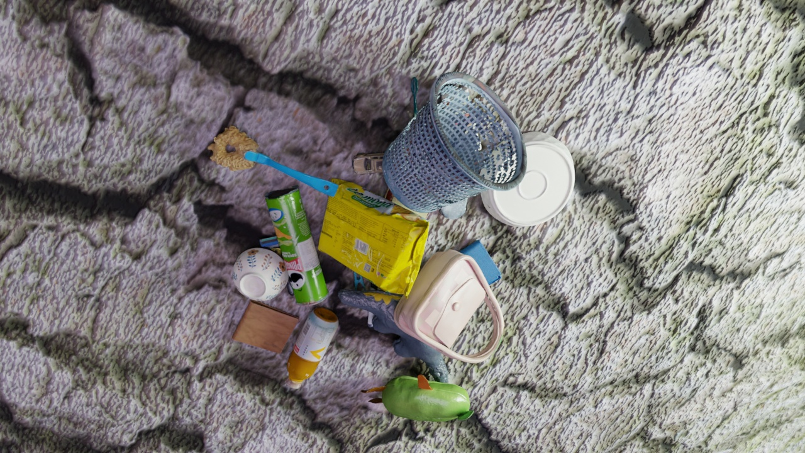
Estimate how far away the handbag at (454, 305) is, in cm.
118.9
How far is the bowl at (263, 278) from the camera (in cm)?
116.5
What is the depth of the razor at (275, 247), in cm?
119.5
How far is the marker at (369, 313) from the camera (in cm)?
125.5
